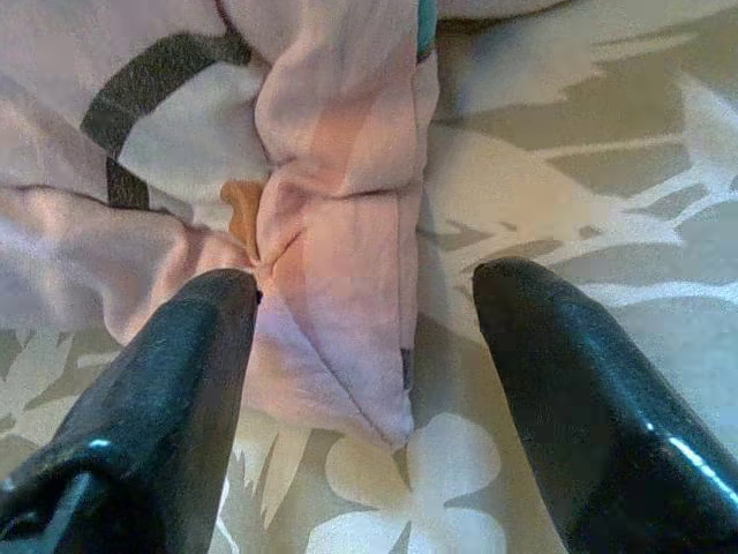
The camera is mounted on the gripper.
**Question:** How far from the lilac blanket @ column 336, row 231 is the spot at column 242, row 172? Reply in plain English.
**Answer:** Looks like 0.028 metres.

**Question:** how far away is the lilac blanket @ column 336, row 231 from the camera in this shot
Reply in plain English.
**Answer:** Depth: 0.105 metres.

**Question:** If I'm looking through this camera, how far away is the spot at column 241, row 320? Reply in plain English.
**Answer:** About 0.092 metres.

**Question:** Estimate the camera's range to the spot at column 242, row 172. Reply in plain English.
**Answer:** Close to 0.112 metres.

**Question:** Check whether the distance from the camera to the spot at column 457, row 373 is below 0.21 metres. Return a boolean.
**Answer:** True

